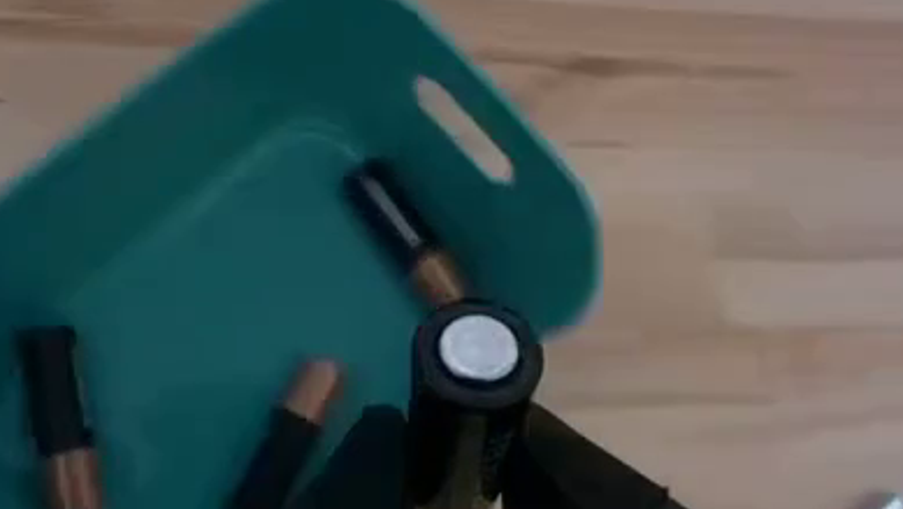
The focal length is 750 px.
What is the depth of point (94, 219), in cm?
18.1
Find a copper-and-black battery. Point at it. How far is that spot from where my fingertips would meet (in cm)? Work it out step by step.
Where the fingertips would meet: pixel (455, 436), depth ≈ 11.0 cm
Copper-and-black battery: pixel (47, 342), depth ≈ 18.7 cm
Ahead = object depth − fingertip depth = 18.7 − 11.0 = 7.7 cm
Right of the fingertips ≈ -9.4 cm
Down from the fingertips ≈ -0.9 cm
Distance = √(ahead² + right² + down²) = √(7.7² + (-9.4)² + (-0.9)²) = 12.2 cm
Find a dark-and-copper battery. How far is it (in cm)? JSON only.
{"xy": [295, 421], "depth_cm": 19.8}
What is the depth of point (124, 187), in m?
0.181
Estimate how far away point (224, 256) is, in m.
0.213
